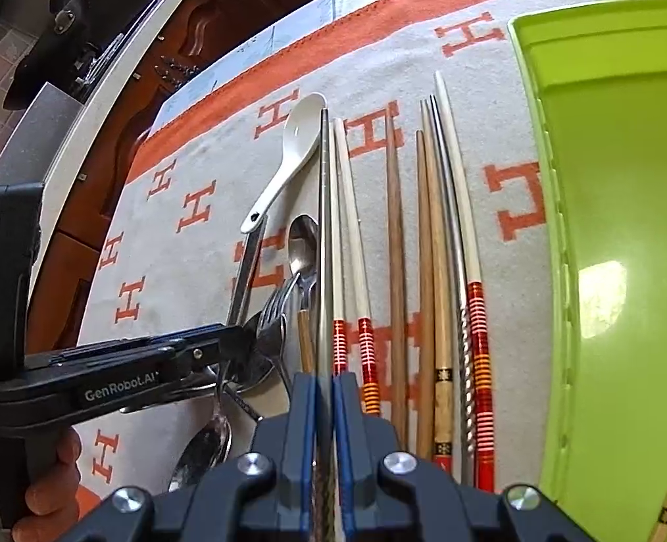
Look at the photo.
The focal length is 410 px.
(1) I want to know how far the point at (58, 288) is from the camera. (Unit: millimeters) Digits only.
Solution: 469
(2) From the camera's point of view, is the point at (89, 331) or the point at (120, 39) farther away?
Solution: point at (120, 39)
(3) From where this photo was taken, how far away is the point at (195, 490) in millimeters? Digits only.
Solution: 69
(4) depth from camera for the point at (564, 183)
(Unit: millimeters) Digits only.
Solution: 161
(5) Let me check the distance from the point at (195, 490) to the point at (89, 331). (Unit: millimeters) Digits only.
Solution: 402
